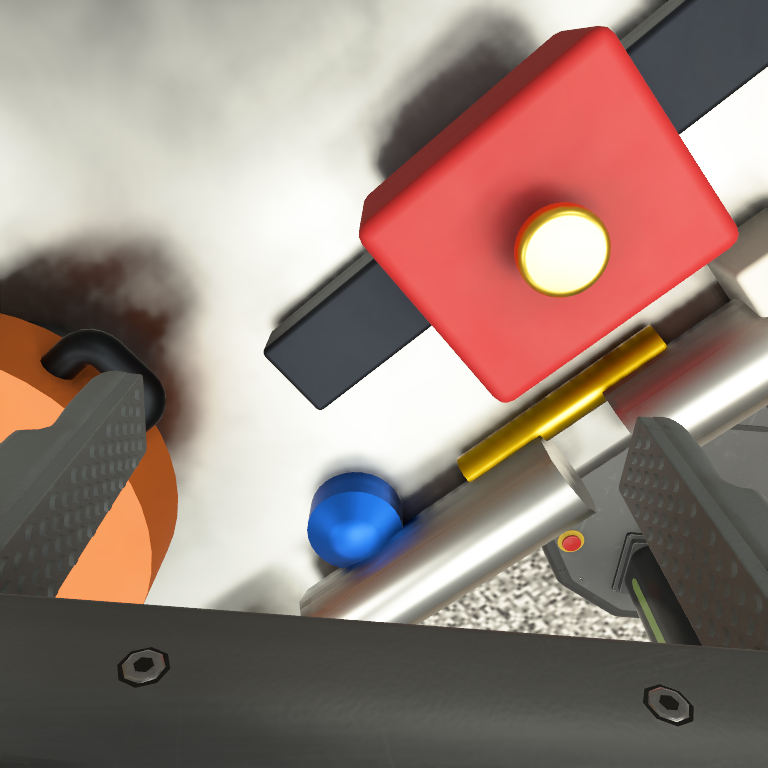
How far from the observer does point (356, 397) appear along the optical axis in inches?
19.74

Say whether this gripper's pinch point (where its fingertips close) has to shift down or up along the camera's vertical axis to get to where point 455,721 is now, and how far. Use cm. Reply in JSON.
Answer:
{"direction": "down", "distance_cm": 1.9}

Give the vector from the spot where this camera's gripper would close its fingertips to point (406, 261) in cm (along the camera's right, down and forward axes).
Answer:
(0.9, -6.9, 16.8)

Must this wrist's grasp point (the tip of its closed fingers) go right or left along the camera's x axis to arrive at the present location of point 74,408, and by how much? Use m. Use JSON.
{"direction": "left", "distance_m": 0.062}

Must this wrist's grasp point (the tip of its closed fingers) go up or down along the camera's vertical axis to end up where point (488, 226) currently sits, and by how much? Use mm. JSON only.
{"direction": "up", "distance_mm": 83}

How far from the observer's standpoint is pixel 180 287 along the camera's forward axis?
468 millimetres

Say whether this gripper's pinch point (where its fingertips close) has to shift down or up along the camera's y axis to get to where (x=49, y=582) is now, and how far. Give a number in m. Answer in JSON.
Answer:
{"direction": "down", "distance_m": 0.022}

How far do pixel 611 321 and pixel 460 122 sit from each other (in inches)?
4.90

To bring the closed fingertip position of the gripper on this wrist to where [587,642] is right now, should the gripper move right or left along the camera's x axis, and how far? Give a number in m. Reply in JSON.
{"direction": "right", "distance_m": 0.021}

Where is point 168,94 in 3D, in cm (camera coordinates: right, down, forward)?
(-12.7, -17.1, 41.9)

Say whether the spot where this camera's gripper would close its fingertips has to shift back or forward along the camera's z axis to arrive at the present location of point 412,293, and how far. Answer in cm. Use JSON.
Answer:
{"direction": "forward", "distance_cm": 17.5}

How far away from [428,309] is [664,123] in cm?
13.1

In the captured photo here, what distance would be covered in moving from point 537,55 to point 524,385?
0.528ft

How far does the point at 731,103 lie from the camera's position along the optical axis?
0.419 meters

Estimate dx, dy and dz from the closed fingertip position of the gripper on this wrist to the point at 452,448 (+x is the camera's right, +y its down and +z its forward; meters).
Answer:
(0.049, 0.036, 0.355)

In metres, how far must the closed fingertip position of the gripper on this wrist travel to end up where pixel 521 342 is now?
0.199

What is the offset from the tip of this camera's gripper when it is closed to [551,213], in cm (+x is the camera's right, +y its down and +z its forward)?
(6.8, -8.2, 12.9)

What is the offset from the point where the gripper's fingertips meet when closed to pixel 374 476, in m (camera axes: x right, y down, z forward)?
(-0.008, 0.058, 0.364)

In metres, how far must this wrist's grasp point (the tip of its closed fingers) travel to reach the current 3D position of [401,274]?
0.182

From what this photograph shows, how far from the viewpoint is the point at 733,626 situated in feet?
0.373
